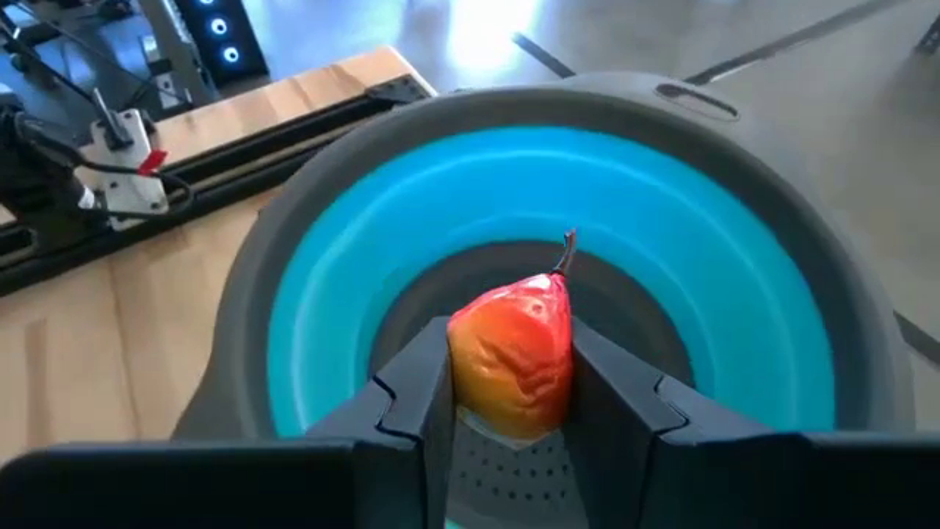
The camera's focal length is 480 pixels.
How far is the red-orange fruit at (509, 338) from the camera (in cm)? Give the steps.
Real size ≈ 2.3 cm
Opposite edges: (448, 338), (571, 339)
Size in pixels = √((571 − 448)² + (339 − 338)²) = 123 px
Distance = focal length × real size ÷ size in pixels = 480 × 2.3 ÷ 123 = 9.0 cm
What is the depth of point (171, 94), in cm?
164.3
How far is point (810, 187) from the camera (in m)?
0.17
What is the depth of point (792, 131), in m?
1.86
